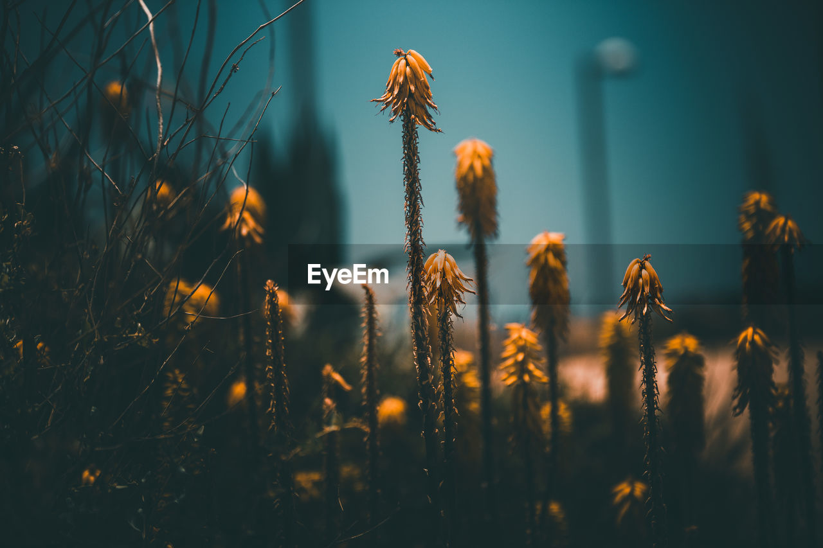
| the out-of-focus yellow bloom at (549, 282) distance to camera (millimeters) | 828 |
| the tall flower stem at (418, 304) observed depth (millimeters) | 609 |
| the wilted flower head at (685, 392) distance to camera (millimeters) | 892 |
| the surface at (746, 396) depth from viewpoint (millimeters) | 744 |
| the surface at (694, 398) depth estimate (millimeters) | 895 |
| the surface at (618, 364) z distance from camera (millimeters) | 1092 |
